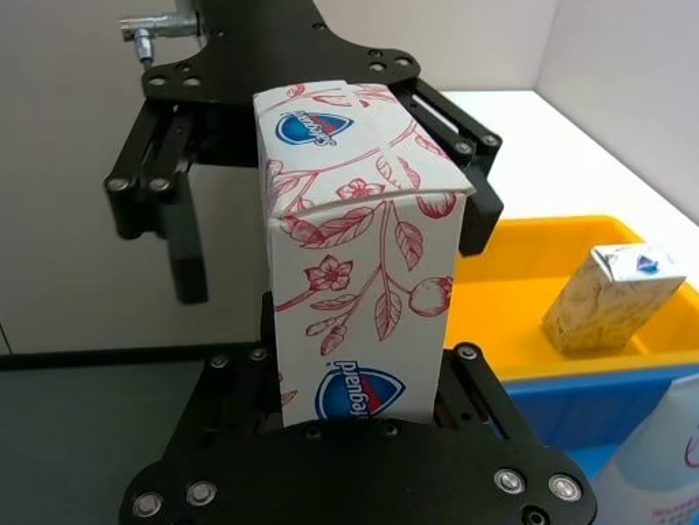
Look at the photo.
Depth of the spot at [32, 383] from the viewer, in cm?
Depth: 128.7 cm.

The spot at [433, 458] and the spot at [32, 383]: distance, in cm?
Looks like 144.3 cm.

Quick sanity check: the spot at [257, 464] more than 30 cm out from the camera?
No.

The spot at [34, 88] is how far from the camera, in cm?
Approximately 85.2 cm.

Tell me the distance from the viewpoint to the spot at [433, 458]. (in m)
That's 0.117 m.

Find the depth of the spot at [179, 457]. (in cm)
Around 11.8 cm.

